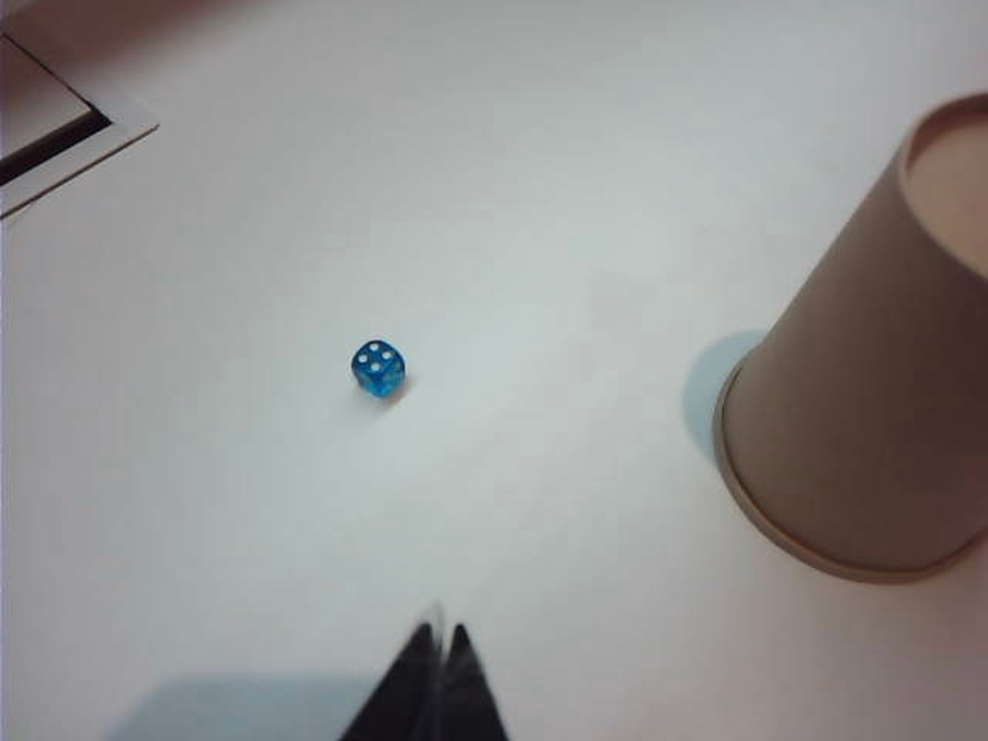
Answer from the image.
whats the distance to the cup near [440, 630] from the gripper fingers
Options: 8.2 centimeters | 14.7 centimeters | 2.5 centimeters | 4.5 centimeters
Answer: 8.2 centimeters
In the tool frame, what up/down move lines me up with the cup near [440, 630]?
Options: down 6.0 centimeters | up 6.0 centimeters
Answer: down 6.0 centimeters
